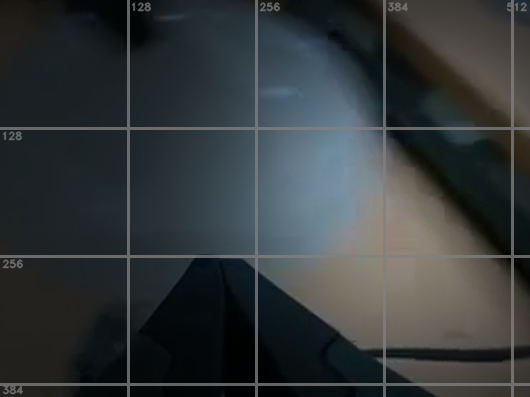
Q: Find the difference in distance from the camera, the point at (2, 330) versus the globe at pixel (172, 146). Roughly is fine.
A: 13 cm.
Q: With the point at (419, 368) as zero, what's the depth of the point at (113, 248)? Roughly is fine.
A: -14 cm.
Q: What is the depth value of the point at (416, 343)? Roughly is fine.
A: 29 cm.
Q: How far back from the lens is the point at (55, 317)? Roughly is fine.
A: 28 cm.
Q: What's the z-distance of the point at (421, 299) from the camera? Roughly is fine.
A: 30 cm.
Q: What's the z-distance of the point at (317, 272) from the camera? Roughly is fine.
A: 30 cm.
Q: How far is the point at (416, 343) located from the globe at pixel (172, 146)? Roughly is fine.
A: 19 cm.
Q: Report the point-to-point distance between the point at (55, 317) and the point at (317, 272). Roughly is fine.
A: 13 cm.
